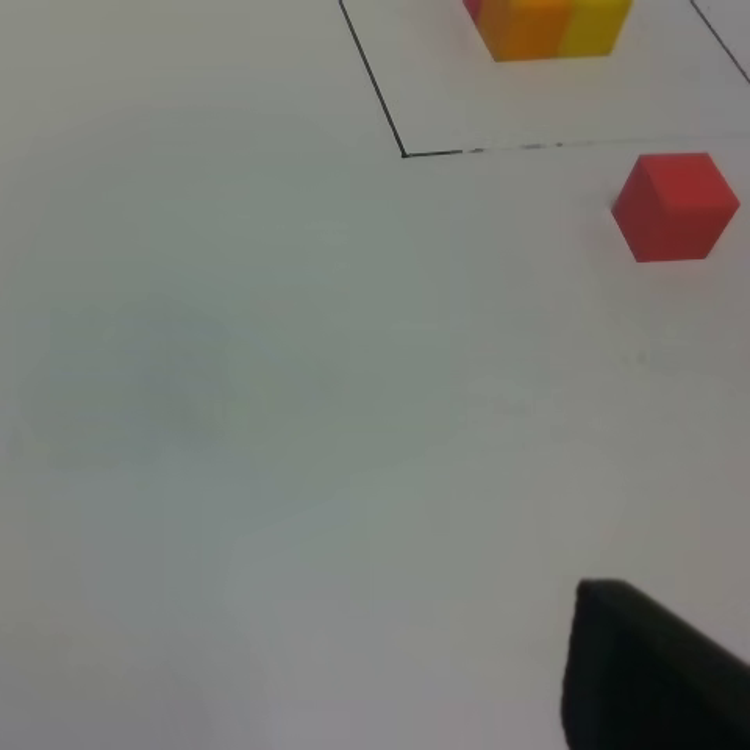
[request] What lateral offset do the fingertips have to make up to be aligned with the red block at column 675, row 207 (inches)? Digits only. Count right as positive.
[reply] 8.1
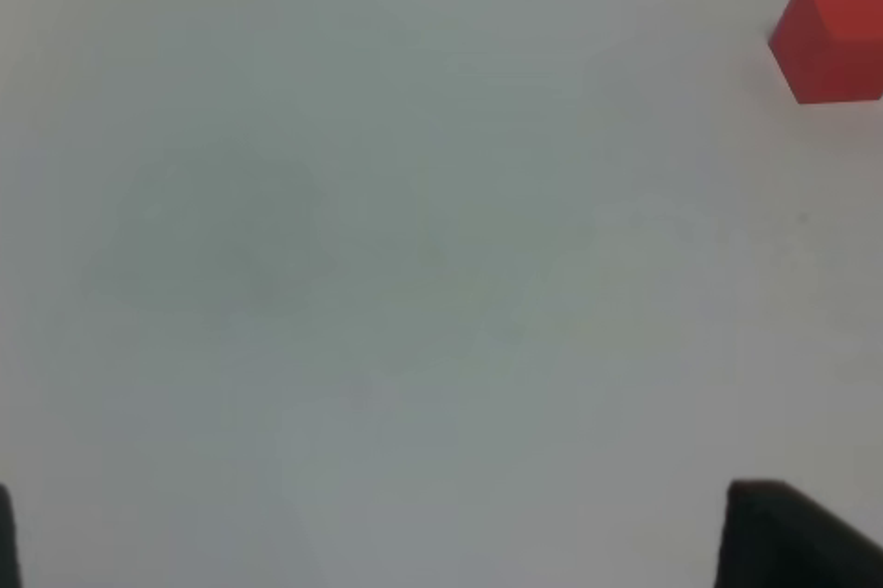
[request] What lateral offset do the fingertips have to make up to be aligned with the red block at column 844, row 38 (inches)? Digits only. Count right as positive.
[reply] 8.1
